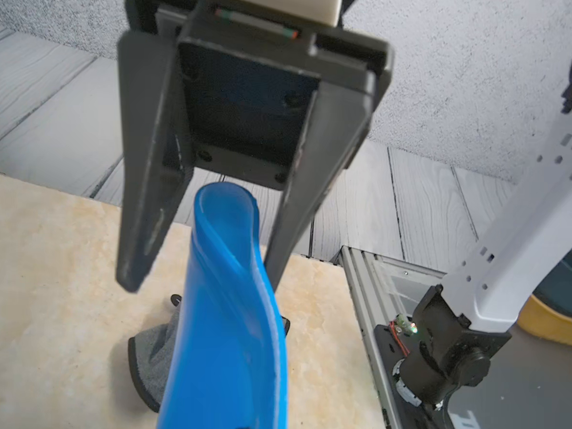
From the camera's viewpoint, the closer of pixel (144, 111) and pixel (21, 191) is pixel (144, 111).
